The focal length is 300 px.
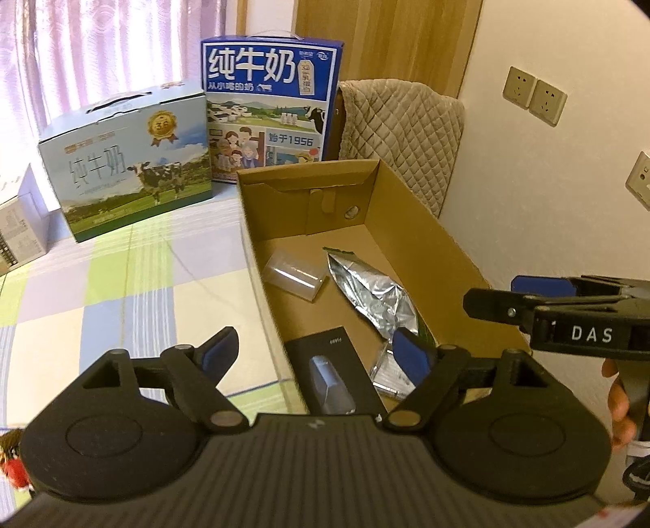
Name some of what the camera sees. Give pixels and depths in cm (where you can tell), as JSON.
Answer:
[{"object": "quilted beige cover", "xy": [402, 130], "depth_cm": 64.6}, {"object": "pale blue milk case", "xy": [130, 163], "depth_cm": 38.6}, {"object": "tall blue milk carton", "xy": [270, 108], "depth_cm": 44.3}, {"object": "clear plastic cup", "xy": [295, 278]}, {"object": "pastel checked bedspread", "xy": [122, 284], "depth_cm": 37.2}, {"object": "crumpled silver foil pouch", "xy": [378, 297], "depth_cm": 35.9}]

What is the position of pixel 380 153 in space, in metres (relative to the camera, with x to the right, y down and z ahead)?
(0.148, -0.240, 0.655)

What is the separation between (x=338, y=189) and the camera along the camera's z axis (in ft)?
1.432

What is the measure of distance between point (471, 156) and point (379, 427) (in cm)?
86.5

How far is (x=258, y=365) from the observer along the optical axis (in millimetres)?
327

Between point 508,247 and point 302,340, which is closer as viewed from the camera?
point 302,340

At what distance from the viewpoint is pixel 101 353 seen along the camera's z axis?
29.8 cm

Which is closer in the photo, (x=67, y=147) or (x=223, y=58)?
(x=67, y=147)

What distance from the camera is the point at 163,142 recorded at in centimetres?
39.7

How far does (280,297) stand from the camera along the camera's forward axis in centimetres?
39.3

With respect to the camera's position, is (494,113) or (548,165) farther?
(494,113)

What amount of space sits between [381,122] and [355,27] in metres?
0.223

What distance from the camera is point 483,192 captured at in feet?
2.424

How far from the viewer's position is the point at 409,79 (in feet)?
2.006

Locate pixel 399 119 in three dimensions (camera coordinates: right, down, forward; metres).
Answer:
(0.192, -0.318, 0.626)

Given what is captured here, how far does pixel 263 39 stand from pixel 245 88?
87mm

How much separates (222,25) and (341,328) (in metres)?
1.257

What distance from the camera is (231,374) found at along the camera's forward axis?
0.315 metres
